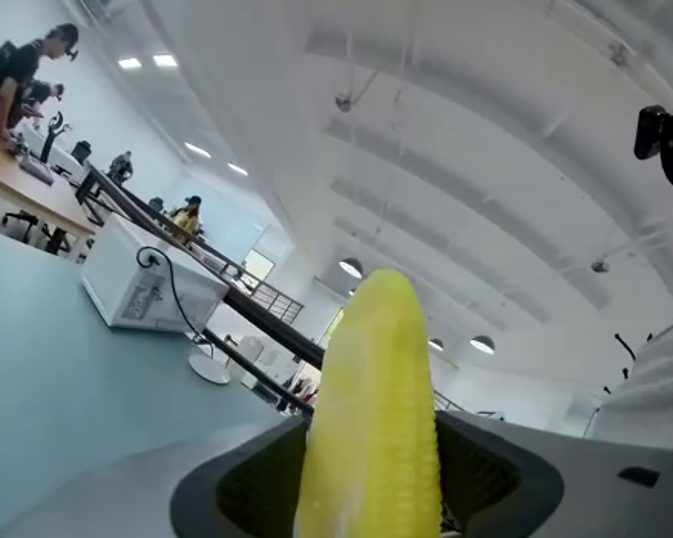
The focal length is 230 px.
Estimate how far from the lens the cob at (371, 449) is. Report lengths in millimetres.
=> 74 mm.
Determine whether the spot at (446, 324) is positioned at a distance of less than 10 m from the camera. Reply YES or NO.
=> YES.
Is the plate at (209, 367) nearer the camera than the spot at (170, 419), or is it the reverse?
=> The spot at (170, 419).
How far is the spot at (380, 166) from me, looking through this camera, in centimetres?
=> 366.9 cm.
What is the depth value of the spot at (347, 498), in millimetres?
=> 66 mm.
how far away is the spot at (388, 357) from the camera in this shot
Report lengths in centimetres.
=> 9.5 cm.
